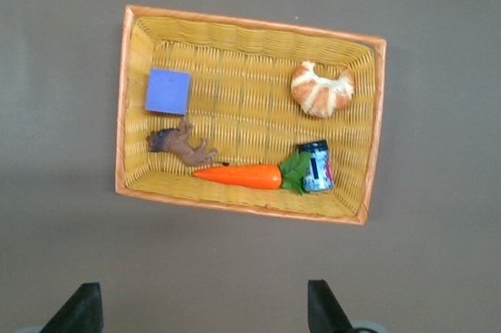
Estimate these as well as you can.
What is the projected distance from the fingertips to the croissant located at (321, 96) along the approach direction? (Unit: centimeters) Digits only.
38.9
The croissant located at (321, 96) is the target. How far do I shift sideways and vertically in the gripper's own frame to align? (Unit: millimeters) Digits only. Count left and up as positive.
(-155, 112)
